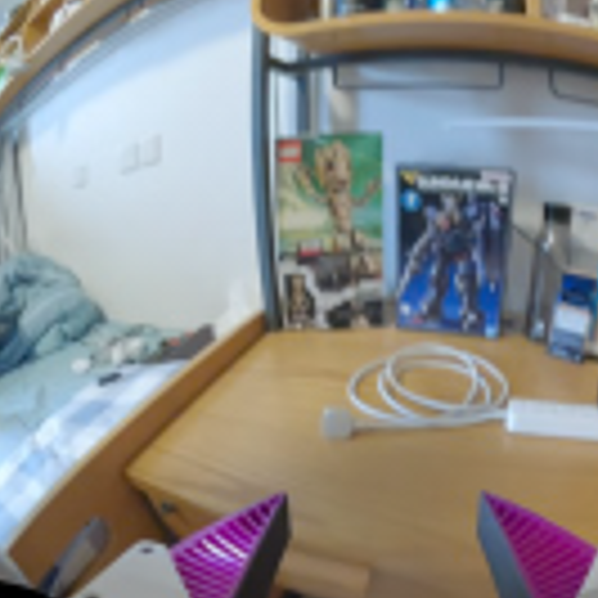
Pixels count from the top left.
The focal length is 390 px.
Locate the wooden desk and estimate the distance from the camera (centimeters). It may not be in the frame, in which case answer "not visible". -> (325, 496), 36.5 centimeters
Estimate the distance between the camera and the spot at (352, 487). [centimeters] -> Somewhere near 37.0 centimeters.
